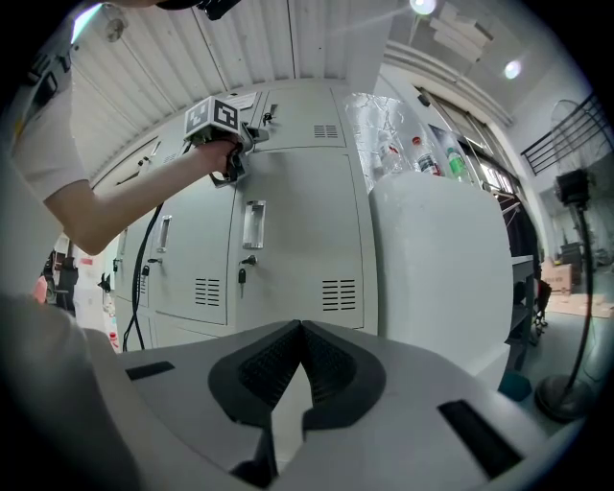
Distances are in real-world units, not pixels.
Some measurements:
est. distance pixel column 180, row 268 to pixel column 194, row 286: 61 millimetres
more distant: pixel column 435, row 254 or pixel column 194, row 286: pixel column 194, row 286
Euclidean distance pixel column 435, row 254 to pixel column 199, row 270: 495 millimetres
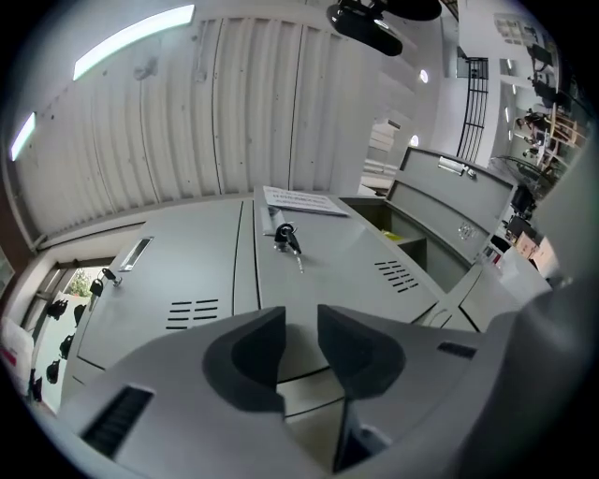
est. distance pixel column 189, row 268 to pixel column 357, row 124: 1581 millimetres
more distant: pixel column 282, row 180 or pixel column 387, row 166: pixel column 387, row 166
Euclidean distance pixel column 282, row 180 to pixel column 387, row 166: 4409 millimetres
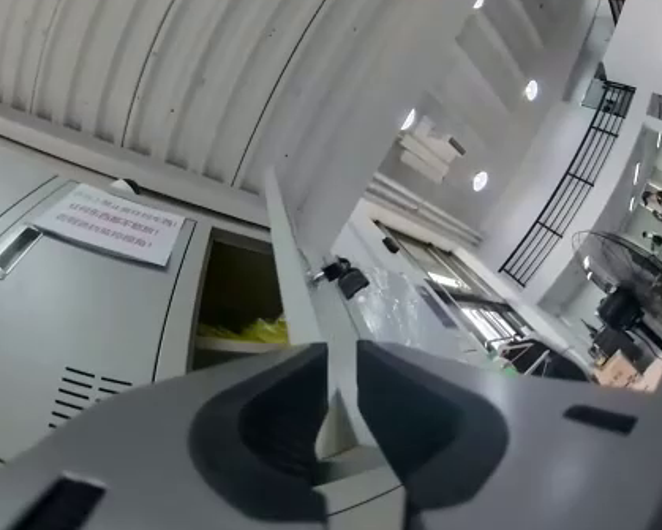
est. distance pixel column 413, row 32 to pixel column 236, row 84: 1077 millimetres
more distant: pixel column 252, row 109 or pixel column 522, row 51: pixel column 522, row 51
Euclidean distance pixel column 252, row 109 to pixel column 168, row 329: 1332 millimetres
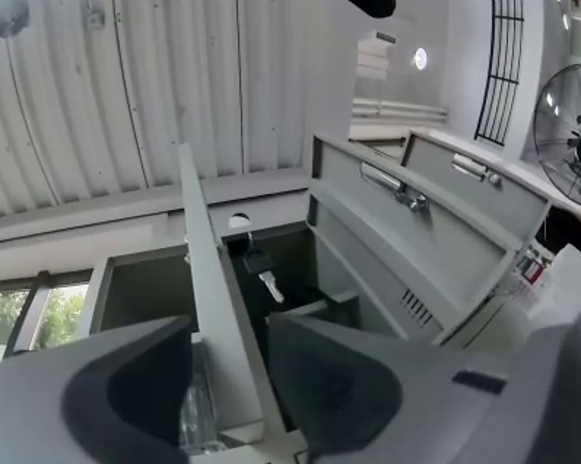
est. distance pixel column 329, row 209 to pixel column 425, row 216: 228 millimetres
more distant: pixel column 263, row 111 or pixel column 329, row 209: pixel column 263, row 111
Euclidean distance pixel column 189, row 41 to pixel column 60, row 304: 1889 millimetres
